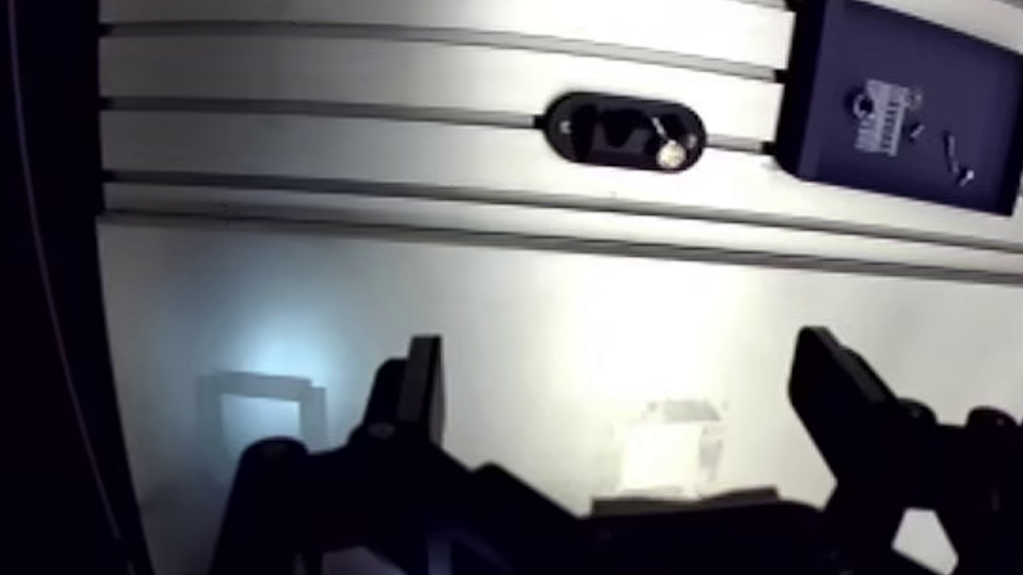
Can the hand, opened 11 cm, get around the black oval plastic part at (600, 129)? Yes
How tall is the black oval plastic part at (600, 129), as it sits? About 2.5 cm
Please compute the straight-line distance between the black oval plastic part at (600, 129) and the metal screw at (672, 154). About 4.8 cm
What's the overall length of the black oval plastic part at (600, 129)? About 10.9 cm
